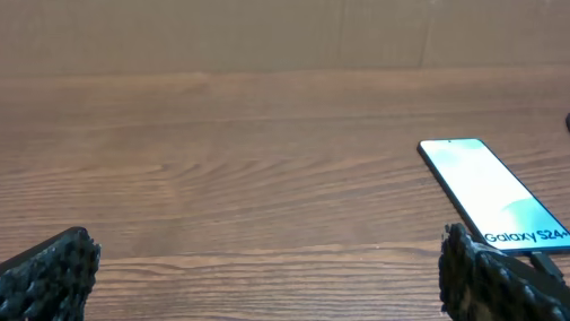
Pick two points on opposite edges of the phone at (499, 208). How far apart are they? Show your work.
Physical span ≈ 15.4 cm
Endpoints: (434, 140), (539, 250)
Span in pixels = √((539 − 434)² + (250 − 140)²) = 152 px
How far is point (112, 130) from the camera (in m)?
0.46
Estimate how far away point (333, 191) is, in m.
0.36
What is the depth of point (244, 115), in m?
0.49
